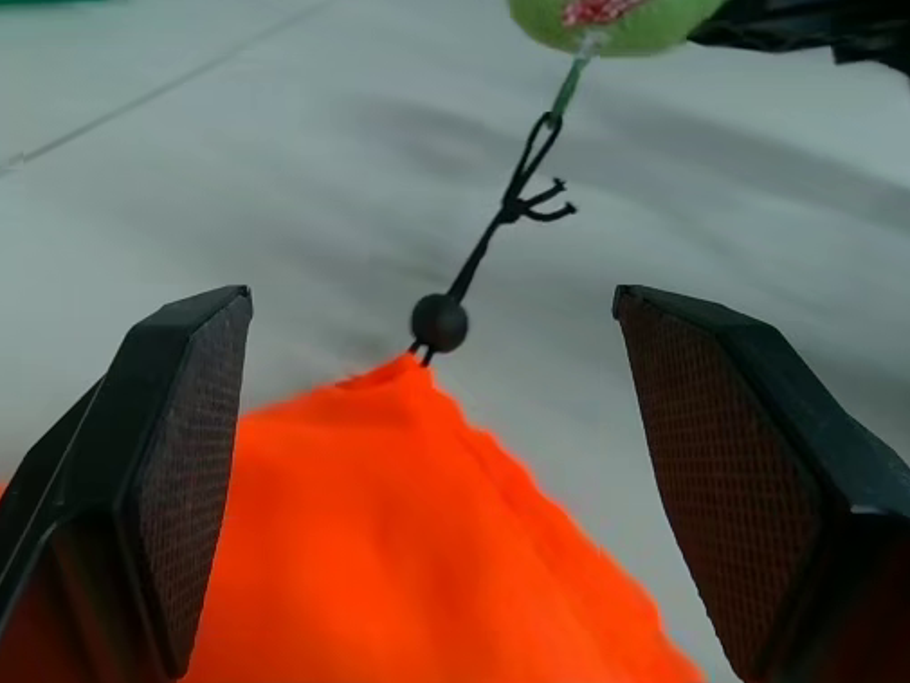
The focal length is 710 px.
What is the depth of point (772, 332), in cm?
7.7
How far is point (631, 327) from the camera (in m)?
0.102
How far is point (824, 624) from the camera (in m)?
0.062
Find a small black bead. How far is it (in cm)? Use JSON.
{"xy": [438, 323], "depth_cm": 18.7}
